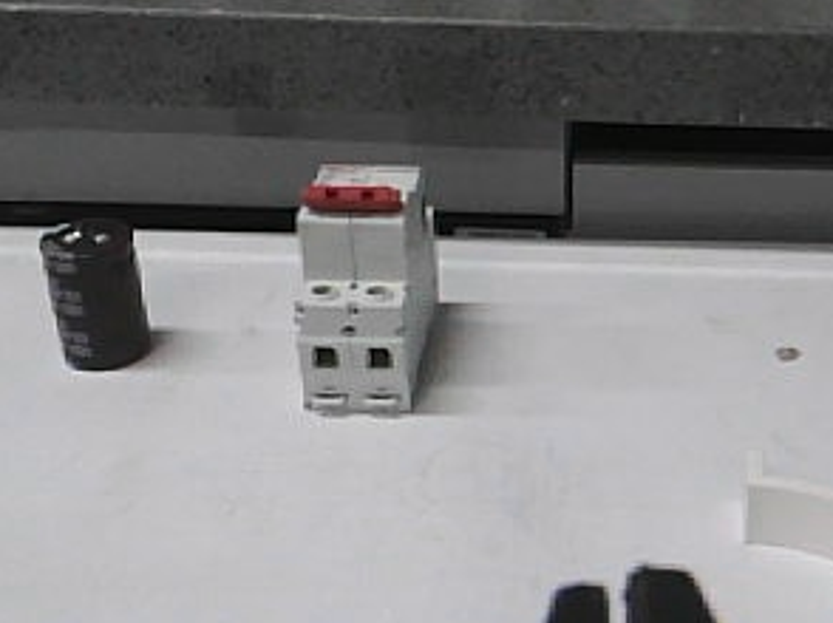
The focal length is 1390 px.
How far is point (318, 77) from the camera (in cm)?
54.5
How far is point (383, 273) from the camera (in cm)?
45.8
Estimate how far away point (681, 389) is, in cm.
48.6
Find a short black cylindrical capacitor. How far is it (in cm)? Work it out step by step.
Pixel: (94, 278)
Edges: (82, 219), (109, 370)
Span in the image = √((109 - 82)² + (370 - 219)²) = 153 px
Real span ≈ 5.3 cm
Depth = focal length × real span / span in the image = 1390 × 5.3 / 153 = 48.2 cm
